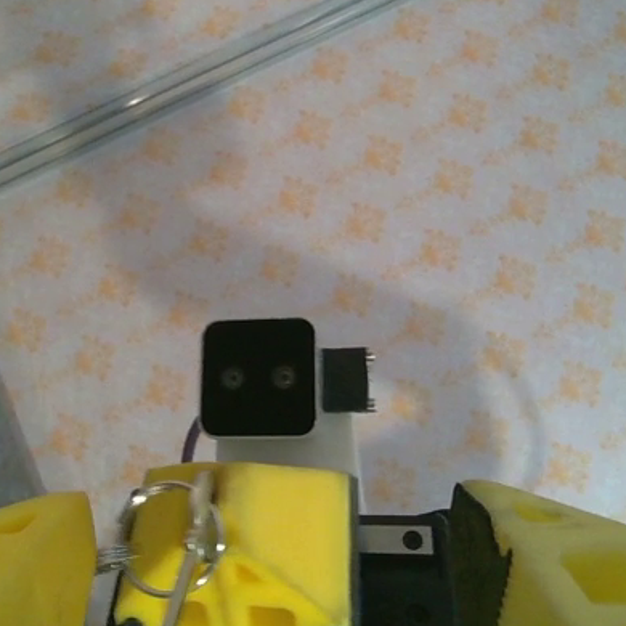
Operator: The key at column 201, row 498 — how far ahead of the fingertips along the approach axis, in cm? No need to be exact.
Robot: About 2 cm.
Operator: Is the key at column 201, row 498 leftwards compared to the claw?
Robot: Yes.
